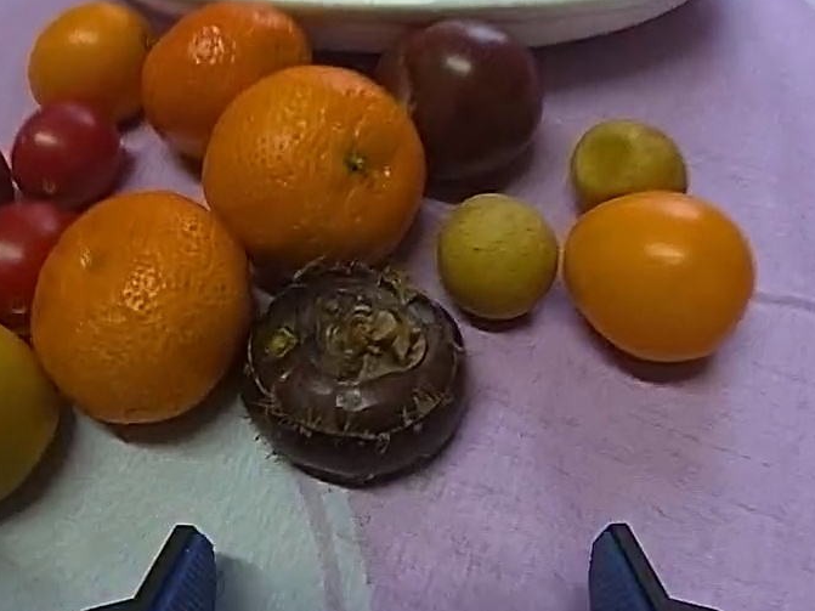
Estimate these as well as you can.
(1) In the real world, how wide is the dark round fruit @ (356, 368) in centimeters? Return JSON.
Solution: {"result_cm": 4.1}
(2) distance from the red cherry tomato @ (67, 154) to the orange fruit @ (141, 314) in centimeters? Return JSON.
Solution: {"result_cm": 7.1}
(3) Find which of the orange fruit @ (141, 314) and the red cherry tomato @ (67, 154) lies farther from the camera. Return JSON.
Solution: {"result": "red cherry tomato"}
